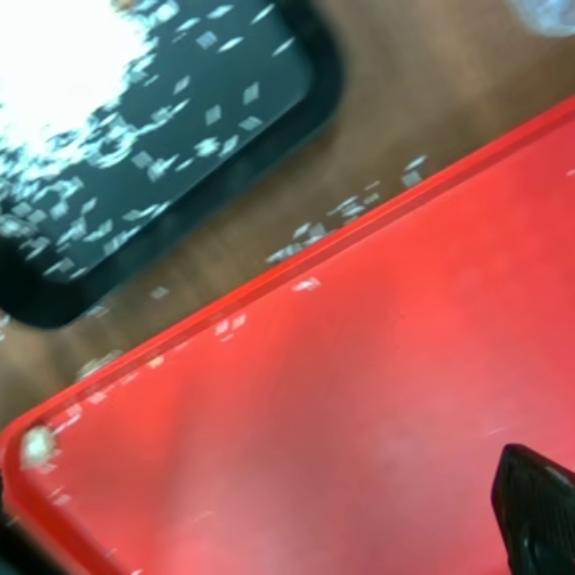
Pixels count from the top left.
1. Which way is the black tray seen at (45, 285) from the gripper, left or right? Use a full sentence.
In this image, the black tray seen at (45, 285) sits on the gripper's left.
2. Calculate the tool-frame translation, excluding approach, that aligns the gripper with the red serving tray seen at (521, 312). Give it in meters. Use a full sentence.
The sideways and vertical offset from the gripper's axis to the red serving tray seen at (521, 312) is 0.148 m right and 0.061 m down.
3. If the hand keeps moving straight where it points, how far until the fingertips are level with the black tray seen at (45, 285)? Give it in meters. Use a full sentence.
To be level with the black tray seen at (45, 285), the gripper must still advance 0.168 m.
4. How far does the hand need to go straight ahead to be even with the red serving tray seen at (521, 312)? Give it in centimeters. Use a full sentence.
Projected onto the approach axis, the distance from the fingertips to the red serving tray seen at (521, 312) comes to 17.3 cm.
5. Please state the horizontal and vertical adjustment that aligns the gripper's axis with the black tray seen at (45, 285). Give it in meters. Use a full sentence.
The alignment correction needed for the black tray seen at (45, 285) in the tool frame is 0.103 m left and 0.043 m down.
